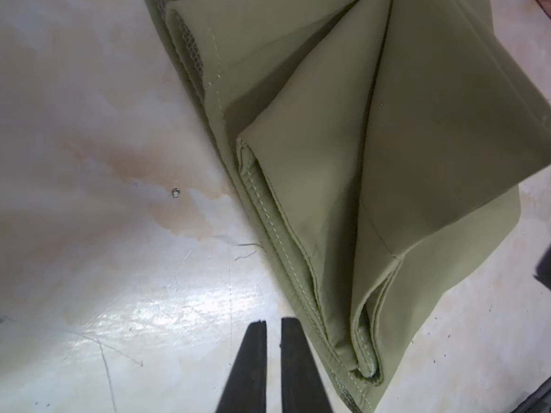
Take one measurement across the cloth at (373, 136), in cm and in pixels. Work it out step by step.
Physical size ≈ 12.3 cm
Opposite edges: (242, 203), (516, 64)
Size in the image = √((516 - 242)² + (203 - 64)²) = 307 px
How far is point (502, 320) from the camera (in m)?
0.335
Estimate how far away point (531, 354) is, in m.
0.396
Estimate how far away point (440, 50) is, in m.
0.137
